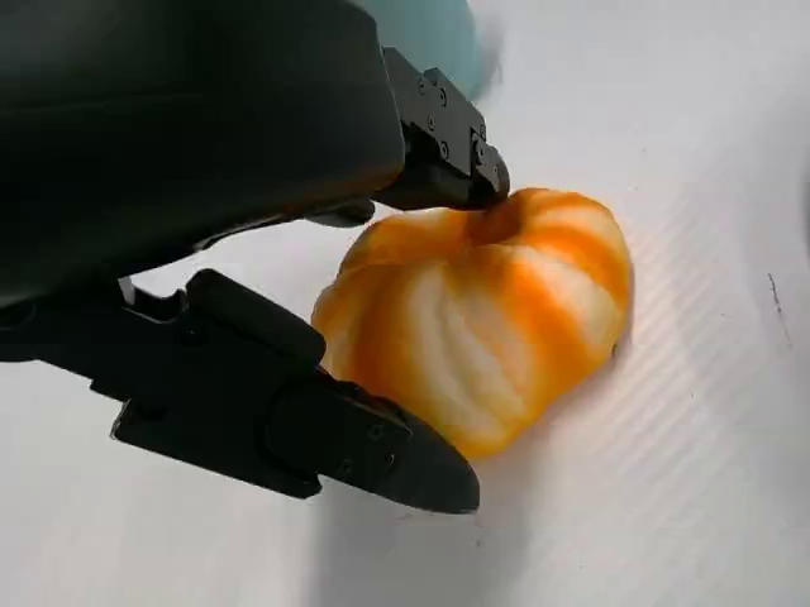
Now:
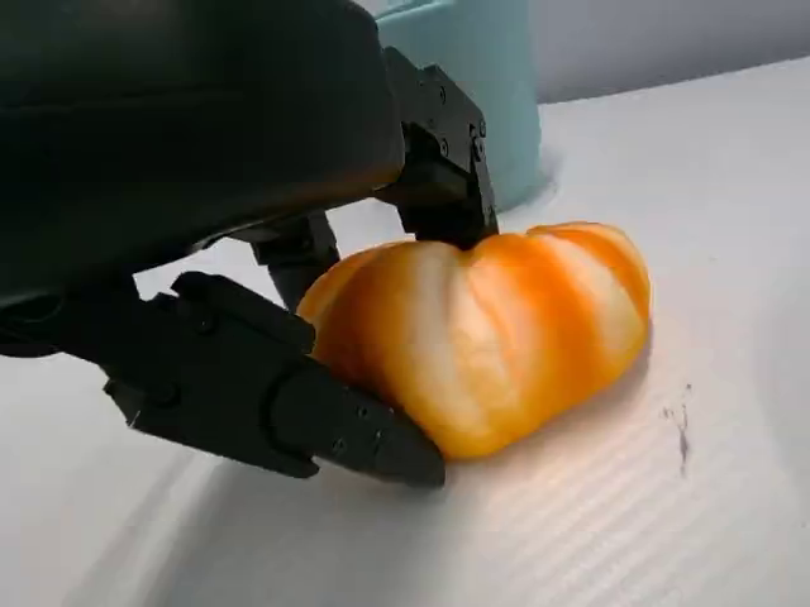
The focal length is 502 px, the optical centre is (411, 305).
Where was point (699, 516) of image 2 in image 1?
[626, 405]
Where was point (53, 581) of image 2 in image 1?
[196, 517]
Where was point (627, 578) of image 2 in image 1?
[576, 458]
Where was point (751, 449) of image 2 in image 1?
[668, 344]
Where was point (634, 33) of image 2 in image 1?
out of view
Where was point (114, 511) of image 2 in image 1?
hidden
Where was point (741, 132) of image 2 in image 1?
out of view
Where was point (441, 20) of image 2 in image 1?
out of view
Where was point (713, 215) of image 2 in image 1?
[656, 92]
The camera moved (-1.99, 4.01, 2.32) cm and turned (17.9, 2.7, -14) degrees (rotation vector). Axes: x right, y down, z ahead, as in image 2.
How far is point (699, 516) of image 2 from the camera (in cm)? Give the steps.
In image 1: (626, 405)
Lens distortion: small
With the camera's turn undone = (626, 405) rotated by (-17.9, -2.7, 14) degrees = (572, 635)
Parallax in x = 572 - 699 = -127 px
Pixels from centre = 572 - 411 = 161 px
Depth = (focal length * move right - pixels from centre * move ahead) / parallax = (502 * (-1.99) - 161 * 2.32) / (-127) = (-998.98 - 373.52) / (-127) = -1372.5 / (-127) = 10.8 cm
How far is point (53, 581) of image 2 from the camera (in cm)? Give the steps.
In image 1: (196, 517)
Lens distortion: small
With the camera's turn undone = (196, 517) rotated by (-17.9, -2.7, 14) degrees = (44, 664)
Parallax in y = 664 - 581 = 83 px
Pixels from centre = 664 - 305 = 359 px
Depth = (focal length * move down - pixels from centre * move ahead) / parallax = (502 * 4.01 - 359 * 2.32) / 83 = (2013.02 - 832.88) / 83 = 1180.14 / 83 = 14.2 cm
